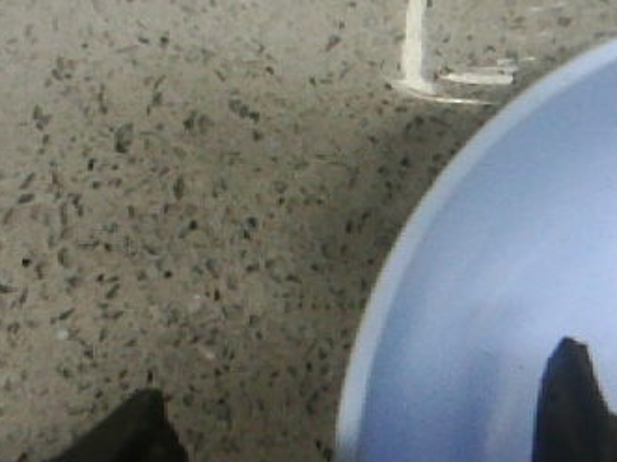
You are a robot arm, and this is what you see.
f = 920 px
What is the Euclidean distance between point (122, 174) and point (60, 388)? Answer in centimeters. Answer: Around 4.0 cm
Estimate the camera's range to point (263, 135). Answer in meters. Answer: Around 0.175 m
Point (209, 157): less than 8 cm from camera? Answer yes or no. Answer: No
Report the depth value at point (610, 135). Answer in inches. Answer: Around 5.2 in
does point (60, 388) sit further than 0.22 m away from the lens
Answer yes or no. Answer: No
